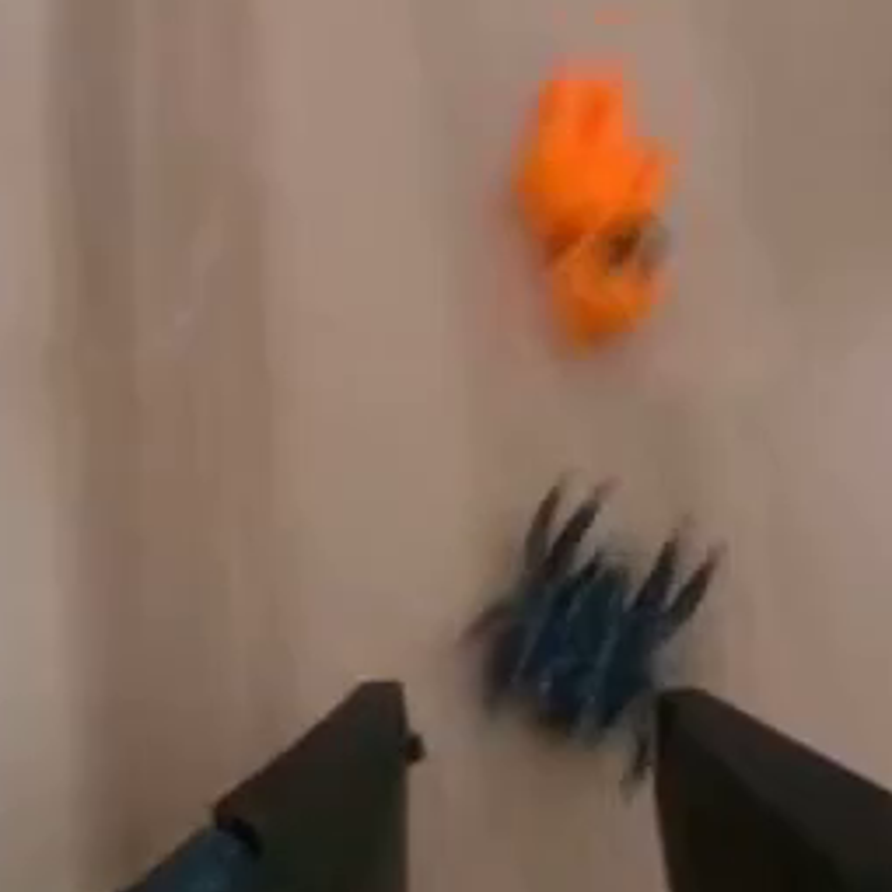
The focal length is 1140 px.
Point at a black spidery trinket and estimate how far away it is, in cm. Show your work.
Pixel: (582, 627)
Opposite edges: (541, 730), (627, 554)
Size in pixels = √((627 − 541)² + (730 − 554)²) = 196 px
Real size ≈ 2.2 cm
Depth = focal length × real size / size in pixels = 1140 × 2.2 / 196 = 12.8 cm
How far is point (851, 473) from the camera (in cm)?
14.4
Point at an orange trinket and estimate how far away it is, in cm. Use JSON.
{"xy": [592, 187], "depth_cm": 13.2}
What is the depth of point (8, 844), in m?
0.10
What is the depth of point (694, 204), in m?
0.15
